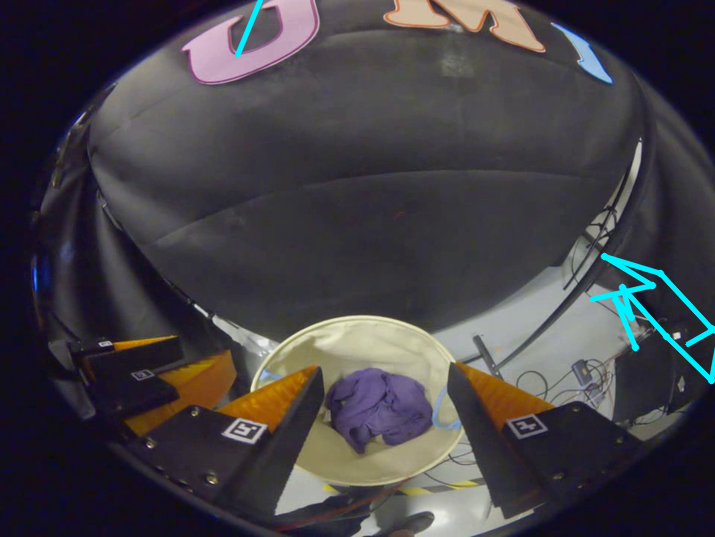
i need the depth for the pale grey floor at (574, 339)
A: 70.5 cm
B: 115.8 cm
A
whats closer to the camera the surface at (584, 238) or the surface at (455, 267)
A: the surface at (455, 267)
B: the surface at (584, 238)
A
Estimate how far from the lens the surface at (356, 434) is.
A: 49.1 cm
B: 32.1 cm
A
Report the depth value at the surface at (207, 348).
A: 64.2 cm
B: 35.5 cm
A
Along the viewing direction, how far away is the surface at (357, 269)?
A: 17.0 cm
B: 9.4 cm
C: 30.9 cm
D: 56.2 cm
D
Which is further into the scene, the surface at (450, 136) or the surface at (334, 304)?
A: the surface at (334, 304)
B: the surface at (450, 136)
A
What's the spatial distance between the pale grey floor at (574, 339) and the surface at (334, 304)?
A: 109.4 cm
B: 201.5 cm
A
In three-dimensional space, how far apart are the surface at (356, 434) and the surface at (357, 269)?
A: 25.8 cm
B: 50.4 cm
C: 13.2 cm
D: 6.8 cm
B
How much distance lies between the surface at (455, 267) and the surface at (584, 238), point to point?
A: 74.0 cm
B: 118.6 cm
B
